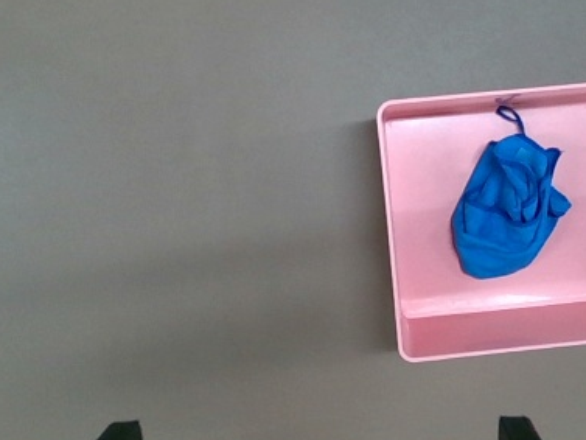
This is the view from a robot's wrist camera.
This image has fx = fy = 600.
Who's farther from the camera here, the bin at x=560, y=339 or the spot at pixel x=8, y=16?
spot at pixel x=8, y=16
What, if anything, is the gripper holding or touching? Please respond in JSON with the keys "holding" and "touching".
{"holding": null, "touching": null}
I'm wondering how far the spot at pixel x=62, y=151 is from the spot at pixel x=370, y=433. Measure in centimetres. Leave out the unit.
45.4
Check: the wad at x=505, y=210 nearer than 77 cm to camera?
yep
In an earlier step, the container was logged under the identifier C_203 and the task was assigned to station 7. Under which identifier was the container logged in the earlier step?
Identifier C_203.
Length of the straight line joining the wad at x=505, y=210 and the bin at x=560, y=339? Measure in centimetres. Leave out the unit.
13.4
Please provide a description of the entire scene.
A pink tray rests on a plain grey surface and extends beyond the right edge of the view. Inside it lies a crumpled blue fabric item with a small loop at its top. Two dark gripper tips are visible along the bottom edge of the photo.
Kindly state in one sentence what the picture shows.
The picture shows a crumpled blue cloth item with a loop lying in a pink tray on a grey surface, with two dark gripper tips at the bottom edge.
